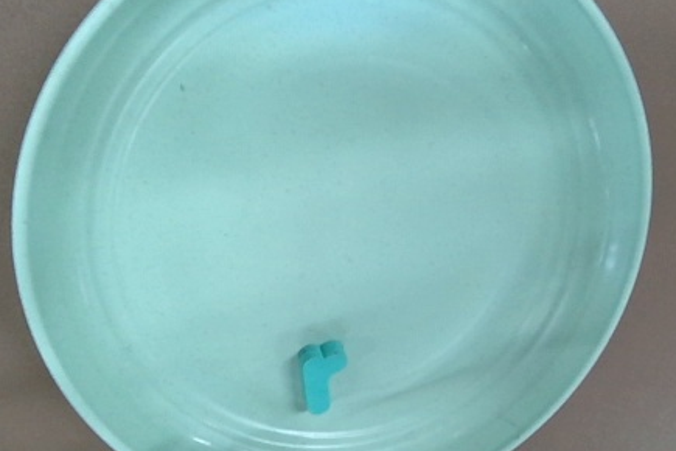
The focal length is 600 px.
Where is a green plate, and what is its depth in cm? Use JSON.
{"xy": [101, 388], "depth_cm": 18.1}
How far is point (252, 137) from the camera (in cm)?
18.0
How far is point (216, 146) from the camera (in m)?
0.18
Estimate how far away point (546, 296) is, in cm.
23.5
